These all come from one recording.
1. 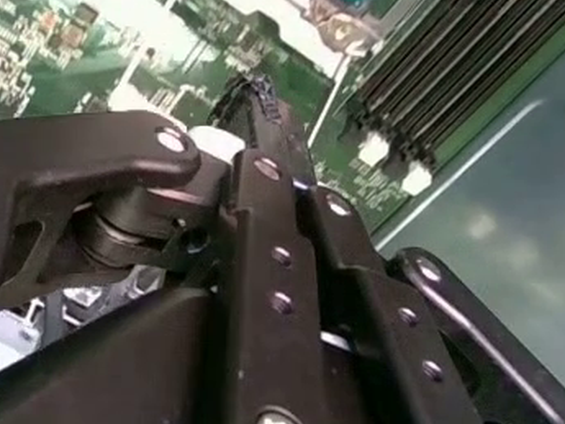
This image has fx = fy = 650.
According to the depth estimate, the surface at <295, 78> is 23.0 centimetres from the camera.
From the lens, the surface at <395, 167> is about 23.3 centimetres away.
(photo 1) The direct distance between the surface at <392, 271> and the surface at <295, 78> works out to 11.9 centimetres.
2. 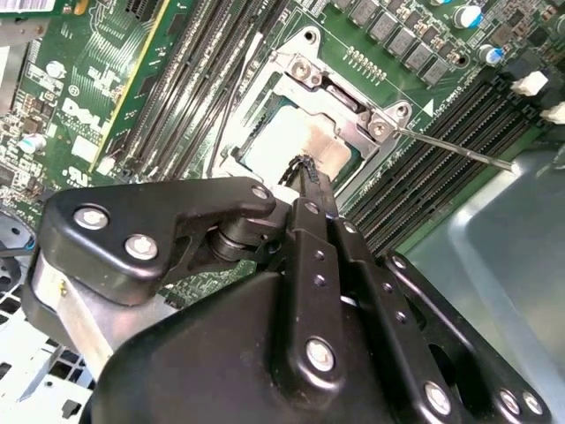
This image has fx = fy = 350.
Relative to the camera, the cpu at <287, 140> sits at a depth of 17.4 centimetres.
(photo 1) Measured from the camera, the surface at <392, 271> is 12.9 centimetres away.
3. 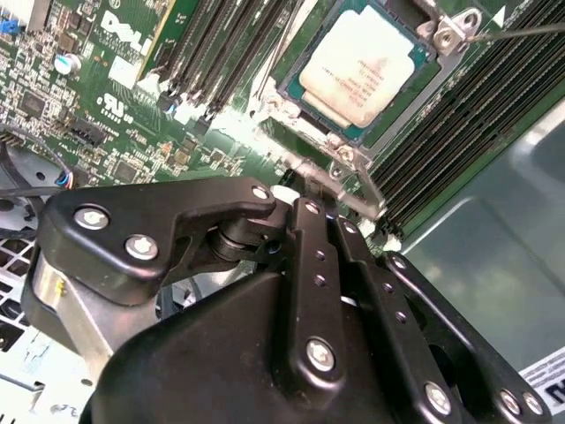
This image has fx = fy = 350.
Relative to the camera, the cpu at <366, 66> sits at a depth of 16.3 centimetres.
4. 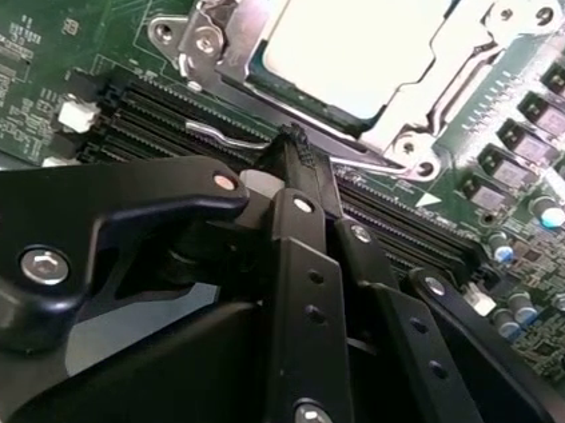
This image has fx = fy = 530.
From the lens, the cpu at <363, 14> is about 14.5 centimetres away.
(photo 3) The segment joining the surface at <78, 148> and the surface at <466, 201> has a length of 22.3 centimetres.
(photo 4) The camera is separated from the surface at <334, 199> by 13.7 centimetres.
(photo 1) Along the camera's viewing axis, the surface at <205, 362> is 8.0 centimetres out.
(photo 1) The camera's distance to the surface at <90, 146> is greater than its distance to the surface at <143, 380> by 2.8 centimetres.
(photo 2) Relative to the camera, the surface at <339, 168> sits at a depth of 18.0 centimetres.
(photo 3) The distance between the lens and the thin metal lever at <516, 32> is 15.8 centimetres.
